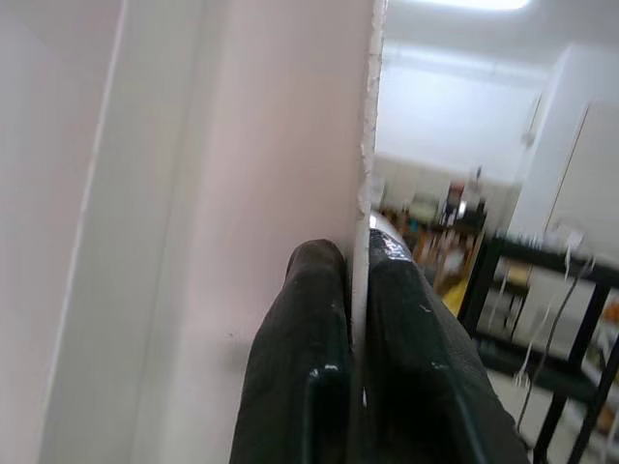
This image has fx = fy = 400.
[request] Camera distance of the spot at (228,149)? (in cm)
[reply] I'd say 13.8 centimeters.
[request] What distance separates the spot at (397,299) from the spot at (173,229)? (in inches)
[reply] ~3.8 inches
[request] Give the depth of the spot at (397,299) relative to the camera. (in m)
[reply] 0.063 meters.
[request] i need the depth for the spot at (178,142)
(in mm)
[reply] Close to 146 millimeters.
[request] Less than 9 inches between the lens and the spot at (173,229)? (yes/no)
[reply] yes
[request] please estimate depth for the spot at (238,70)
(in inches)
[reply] The camera is 5.7 inches from the spot at (238,70).
